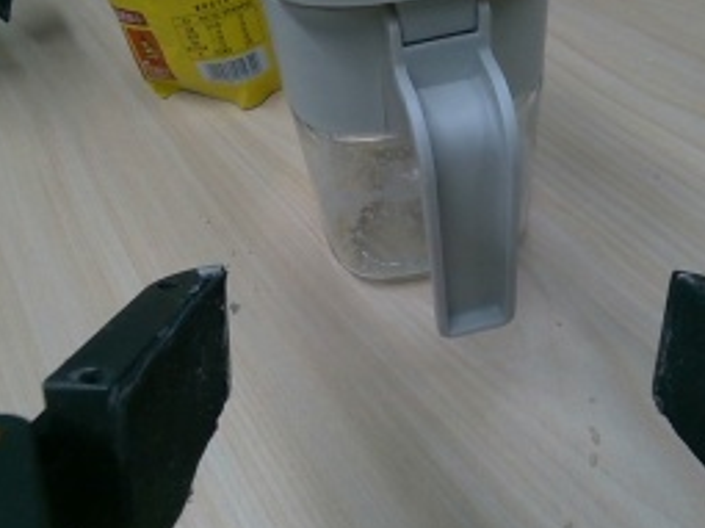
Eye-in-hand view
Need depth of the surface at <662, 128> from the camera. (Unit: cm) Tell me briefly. Relative to the camera, the surface at <662, 128> sits at a depth of 23.9 cm.
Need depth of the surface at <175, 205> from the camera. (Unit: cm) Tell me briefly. Relative to the camera, the surface at <175, 205> sits at a depth of 25.0 cm.
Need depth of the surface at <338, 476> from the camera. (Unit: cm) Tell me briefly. Relative to the camera, the surface at <338, 476> sits at a depth of 17.2 cm.
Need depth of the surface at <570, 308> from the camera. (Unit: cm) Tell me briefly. Relative to the camera, the surface at <570, 308> sits at a depth of 19.4 cm.
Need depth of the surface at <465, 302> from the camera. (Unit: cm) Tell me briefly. Relative to the camera, the surface at <465, 302> sits at a depth of 15.7 cm.
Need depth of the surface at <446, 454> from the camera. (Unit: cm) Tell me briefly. Relative to the camera, the surface at <446, 454> sits at a depth of 17.1 cm.
